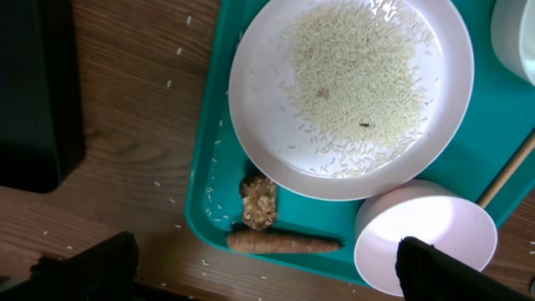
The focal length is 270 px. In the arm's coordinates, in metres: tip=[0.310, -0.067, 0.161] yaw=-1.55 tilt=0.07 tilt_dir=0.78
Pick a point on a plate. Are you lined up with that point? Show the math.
Plate: at (279, 146)
Spot straight below the gripper: (276, 119)
Error right in the image ≈ 0.003 m
Error up in the image ≈ -0.026 m
Image right, in the arm's axes = (cos(yaw), sin(yaw)) = (cos(-1.55), sin(-1.55)) = (0.021, -1.000)
Image up, in the arm's axes = (-sin(yaw), cos(yaw)) = (1.000, 0.021)
Move = error right × image right + error up × image up = 0.003 × (0.021, -1.000) + (-0.026) × (1.000, 0.021) = (-0.026, -0.004) m
New position = tip + move = (0.310, -0.067) + (-0.026, -0.004) = (0.284, -0.071) m
Distance to move = √((-0.026)² + (-0.004)²) = 0.026 m
Lined up (within 0.02 m)? 0.026 ≥ 0.02, so no
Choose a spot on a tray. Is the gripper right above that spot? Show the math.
Tray: at (498, 124)
Spot straight below the gripper: (276, 119)
Error right in the image ≈ 0.194 m
Error up in the image ≈ 0.001 m
Image right, in the arm's axes = (cos(yaw), sin(yaw)) = (cos(-1.55), sin(-1.55)) = (0.021, -1.000)
Image up, in the arm's axes = (-sin(yaw), cos(yaw)) = (1.000, 0.021)
Move = error right × image right + error up × image up = 0.194 × (0.021, -1.000) + 0.001 × (1.000, 0.021) = (0.005, -0.194) m
New position = tip + move = (0.310, -0.067) + (0.005, -0.194) = (0.315, -0.261) m
Distance to move = √(0.005² + (-0.194)²) = 0.194 m
Lined up (within 0.02 m)? 0.194 ≥ 0.02, so no
